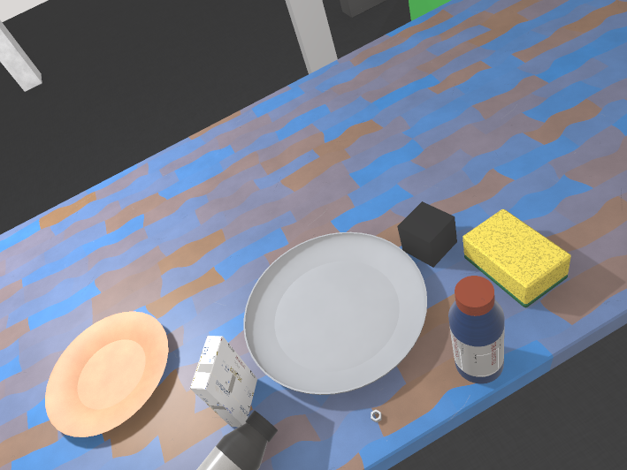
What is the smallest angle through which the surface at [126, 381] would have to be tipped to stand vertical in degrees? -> Around 90°.
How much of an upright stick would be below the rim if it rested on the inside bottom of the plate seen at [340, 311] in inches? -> Around 0.7 inches.
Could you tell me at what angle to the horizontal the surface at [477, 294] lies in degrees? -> Around 0°.
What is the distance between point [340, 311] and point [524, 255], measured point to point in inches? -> Around 8.0 inches.
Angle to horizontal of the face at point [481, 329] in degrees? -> Around 69°.
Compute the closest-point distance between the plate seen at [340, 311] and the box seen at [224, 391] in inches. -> Around 0.3 inches.
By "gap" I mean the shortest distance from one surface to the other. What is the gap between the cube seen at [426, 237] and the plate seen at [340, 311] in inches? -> Around 0.3 inches.
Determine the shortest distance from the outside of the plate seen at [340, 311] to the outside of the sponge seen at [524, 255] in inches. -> Around 2.2 inches.
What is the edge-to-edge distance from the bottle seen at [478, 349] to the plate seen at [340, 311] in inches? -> Around 1.4 inches.
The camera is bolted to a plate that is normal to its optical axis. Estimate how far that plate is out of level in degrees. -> Around 44°.
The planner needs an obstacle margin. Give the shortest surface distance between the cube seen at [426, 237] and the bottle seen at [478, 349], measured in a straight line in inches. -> Around 4.0 inches.
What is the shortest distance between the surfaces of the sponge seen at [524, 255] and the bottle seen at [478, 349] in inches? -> Around 2.1 inches.
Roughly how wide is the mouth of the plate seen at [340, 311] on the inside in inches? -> Around 8.0 inches.
